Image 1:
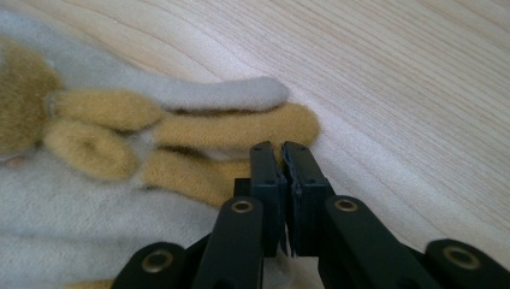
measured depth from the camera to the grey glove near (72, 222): 8.9cm.
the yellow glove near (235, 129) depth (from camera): 9.7cm.
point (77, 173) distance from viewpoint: 9.5cm.
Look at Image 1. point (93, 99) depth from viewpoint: 9.7cm.
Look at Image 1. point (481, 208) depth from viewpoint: 11.0cm.
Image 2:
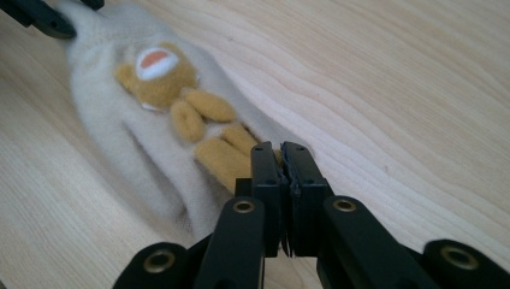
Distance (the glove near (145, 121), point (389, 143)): 17.4cm.
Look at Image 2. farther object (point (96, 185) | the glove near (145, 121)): Point (96, 185).
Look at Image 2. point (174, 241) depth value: 17.1cm.
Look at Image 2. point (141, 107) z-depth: 15.0cm.
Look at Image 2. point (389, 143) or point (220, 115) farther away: Point (389, 143).
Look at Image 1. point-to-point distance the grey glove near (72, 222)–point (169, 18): 10.5cm.
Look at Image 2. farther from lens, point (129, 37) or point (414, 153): Point (414, 153).
